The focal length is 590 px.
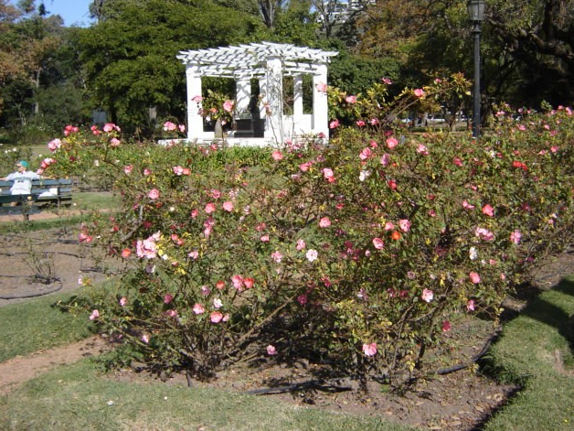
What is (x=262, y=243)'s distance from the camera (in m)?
3.71

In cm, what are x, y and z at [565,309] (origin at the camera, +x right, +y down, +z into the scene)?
(238, 80, 501)

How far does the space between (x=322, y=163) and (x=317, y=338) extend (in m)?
1.28

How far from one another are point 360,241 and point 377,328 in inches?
20.3

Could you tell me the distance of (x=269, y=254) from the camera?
3678 mm

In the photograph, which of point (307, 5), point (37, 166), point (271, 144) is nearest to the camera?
point (37, 166)

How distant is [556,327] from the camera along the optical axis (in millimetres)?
4644

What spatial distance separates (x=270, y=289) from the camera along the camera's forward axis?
12.7 ft

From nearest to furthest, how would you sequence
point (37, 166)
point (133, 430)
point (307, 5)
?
point (133, 430) < point (37, 166) < point (307, 5)

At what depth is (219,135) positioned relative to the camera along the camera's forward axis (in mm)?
18584

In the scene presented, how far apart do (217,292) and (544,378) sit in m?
2.13

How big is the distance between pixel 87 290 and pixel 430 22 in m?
23.0

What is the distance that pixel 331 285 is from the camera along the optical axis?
142 inches

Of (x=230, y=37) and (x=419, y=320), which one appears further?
(x=230, y=37)

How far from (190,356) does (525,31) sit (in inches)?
595

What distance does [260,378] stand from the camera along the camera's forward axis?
405 centimetres

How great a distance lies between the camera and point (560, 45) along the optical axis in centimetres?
1588

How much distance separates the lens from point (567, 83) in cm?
1733

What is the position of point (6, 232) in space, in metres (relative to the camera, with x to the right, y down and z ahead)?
(-3.91, 0.24, 8.20)

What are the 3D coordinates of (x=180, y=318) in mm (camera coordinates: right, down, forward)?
(-638, 619, 3520)

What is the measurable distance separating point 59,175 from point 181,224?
4.08ft
